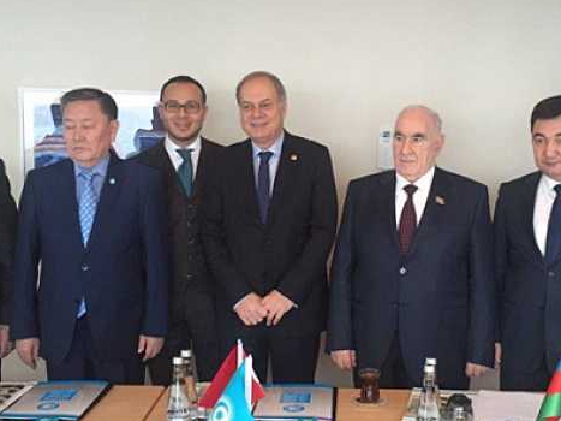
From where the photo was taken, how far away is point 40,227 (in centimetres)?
299

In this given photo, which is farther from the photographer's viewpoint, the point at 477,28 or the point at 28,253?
the point at 477,28

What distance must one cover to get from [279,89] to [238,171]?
40 cm

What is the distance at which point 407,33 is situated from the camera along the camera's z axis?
13.2 ft

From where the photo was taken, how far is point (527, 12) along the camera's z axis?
3995 millimetres

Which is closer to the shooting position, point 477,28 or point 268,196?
point 268,196

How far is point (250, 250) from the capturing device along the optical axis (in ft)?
10.4

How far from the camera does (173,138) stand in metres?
3.53

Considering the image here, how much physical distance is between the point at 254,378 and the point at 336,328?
3.33ft

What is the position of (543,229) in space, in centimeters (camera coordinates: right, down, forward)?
(104, 7, 290)

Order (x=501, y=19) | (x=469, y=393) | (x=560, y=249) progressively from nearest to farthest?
(x=469, y=393) → (x=560, y=249) → (x=501, y=19)

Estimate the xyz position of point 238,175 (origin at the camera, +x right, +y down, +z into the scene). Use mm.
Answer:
(-183, -155, 3240)

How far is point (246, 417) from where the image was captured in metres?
1.76

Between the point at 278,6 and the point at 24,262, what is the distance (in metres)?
1.97

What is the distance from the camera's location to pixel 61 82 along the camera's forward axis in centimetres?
409

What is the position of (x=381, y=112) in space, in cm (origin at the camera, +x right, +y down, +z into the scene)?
(55, -54, 405)

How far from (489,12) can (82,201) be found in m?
2.41

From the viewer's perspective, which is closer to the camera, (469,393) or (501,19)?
(469,393)

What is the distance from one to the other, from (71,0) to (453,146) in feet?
7.33

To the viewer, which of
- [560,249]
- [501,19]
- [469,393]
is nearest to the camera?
[469,393]

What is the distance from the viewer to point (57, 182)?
2.99m

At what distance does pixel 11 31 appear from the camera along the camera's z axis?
13.4ft

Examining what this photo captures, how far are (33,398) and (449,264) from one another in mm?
1599
